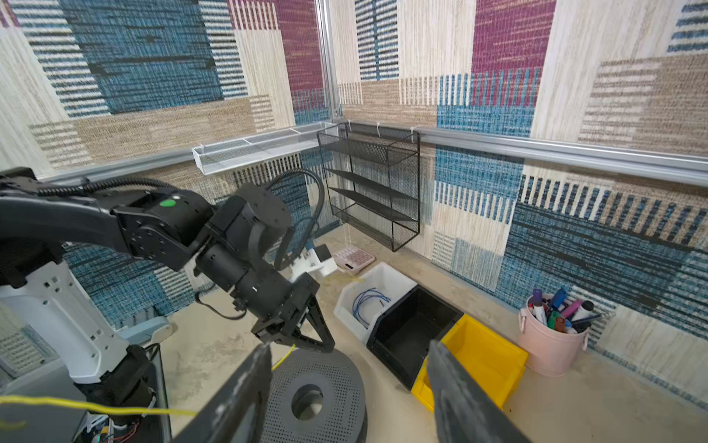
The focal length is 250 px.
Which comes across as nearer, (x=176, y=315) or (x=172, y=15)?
(x=172, y=15)

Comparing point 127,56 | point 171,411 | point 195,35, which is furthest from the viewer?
point 195,35

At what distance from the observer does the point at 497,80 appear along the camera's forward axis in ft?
1.67

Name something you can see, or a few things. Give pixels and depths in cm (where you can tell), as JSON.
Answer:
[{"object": "blue cable", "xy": [368, 303]}, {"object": "white bin", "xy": [398, 280], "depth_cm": 65.9}]

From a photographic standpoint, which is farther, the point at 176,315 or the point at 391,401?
the point at 176,315

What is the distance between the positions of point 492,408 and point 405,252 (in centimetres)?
81.9

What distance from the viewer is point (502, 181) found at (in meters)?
0.58

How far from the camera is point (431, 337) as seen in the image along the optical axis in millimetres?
578

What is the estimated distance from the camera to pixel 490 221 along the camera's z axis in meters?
0.63

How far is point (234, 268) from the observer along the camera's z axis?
0.29 meters

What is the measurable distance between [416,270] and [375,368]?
0.33 m

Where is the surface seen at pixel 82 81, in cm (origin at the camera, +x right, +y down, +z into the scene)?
(-58.0, -27.9, 53.9)

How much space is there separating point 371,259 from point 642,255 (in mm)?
591

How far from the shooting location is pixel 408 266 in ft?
2.62

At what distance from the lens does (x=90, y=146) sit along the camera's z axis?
1.887ft

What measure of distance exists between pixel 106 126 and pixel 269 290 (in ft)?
2.02

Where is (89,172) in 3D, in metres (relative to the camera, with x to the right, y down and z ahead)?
(-0.598, -0.098, 0.570)

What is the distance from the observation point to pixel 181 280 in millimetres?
787
